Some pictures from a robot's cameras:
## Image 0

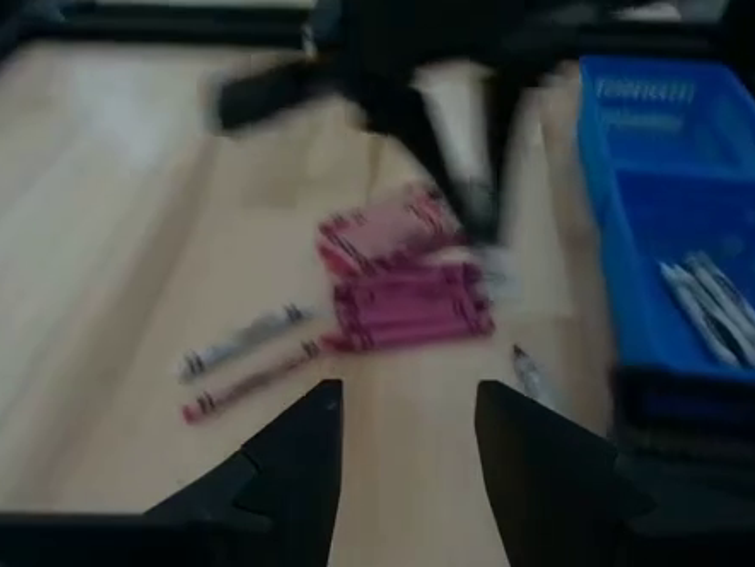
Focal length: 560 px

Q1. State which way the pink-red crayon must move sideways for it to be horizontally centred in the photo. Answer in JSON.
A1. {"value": "right"}

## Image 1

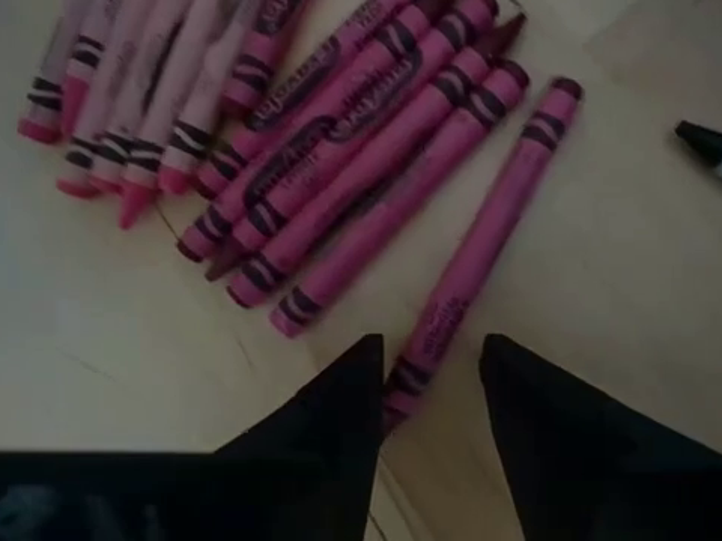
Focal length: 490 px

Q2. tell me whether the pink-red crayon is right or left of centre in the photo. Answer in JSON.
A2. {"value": "right"}

